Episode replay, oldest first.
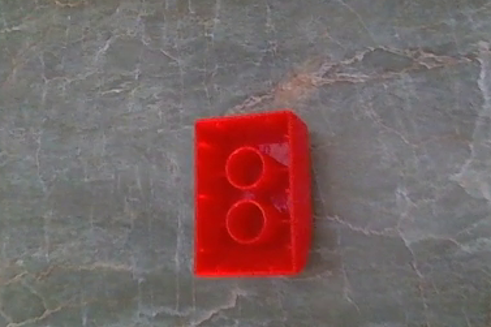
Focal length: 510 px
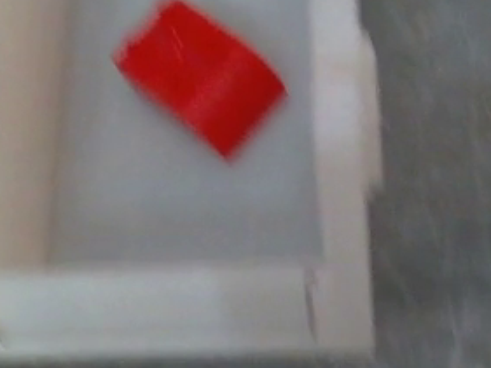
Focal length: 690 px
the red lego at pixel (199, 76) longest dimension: 0.049 m.
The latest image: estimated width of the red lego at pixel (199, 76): 0.032 m.
